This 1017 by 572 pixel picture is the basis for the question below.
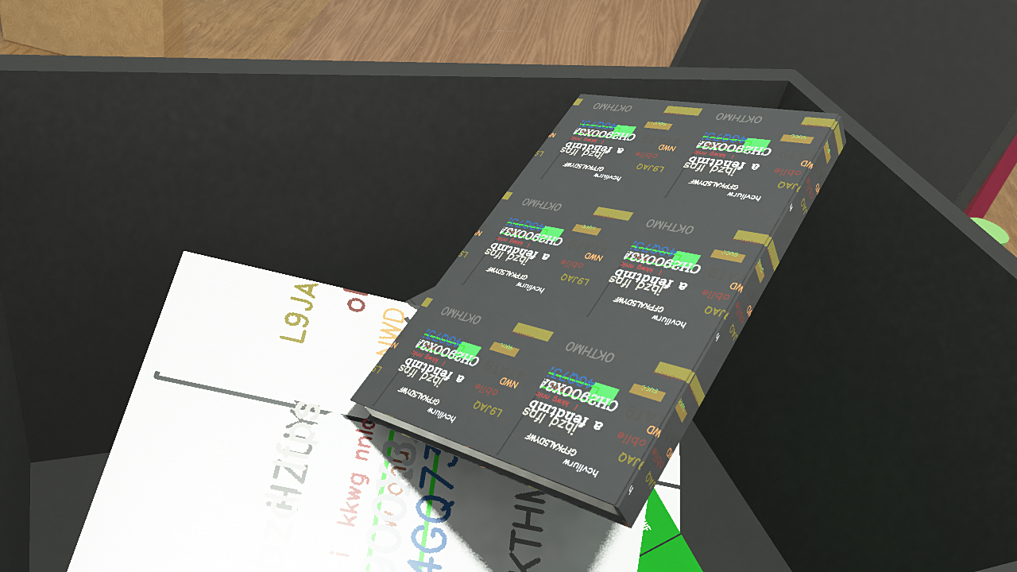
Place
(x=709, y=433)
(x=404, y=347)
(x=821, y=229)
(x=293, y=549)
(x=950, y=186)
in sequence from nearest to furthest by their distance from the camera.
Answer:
1. (x=293, y=549)
2. (x=404, y=347)
3. (x=821, y=229)
4. (x=709, y=433)
5. (x=950, y=186)

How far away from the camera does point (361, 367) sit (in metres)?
0.374

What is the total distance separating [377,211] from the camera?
45.2cm

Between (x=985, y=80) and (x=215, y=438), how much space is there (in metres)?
0.705

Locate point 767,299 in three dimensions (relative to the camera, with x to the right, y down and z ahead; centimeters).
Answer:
(14.2, 0.8, 51.9)

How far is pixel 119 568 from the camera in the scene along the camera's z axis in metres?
0.311

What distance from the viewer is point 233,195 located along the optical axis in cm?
41.8

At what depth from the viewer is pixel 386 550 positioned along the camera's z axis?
338 mm

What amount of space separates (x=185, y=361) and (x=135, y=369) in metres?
0.123

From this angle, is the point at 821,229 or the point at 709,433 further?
the point at 709,433

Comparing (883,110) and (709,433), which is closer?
(709,433)

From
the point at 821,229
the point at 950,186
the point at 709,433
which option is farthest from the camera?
the point at 950,186

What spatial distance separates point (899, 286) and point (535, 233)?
0.178m

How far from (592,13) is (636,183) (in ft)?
2.612

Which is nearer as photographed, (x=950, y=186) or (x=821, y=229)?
(x=821, y=229)

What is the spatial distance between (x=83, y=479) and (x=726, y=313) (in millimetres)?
340

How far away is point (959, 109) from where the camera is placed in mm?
801

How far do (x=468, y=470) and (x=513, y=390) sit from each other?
0.179 ft

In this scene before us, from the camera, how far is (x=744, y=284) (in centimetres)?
31.7

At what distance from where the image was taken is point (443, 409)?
13.05 inches

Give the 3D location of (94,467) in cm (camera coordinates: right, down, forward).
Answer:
(-21.1, 9.2, 48.1)

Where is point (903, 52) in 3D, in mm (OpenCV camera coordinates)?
(346, -205, 828)

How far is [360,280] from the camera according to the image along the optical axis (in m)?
0.475
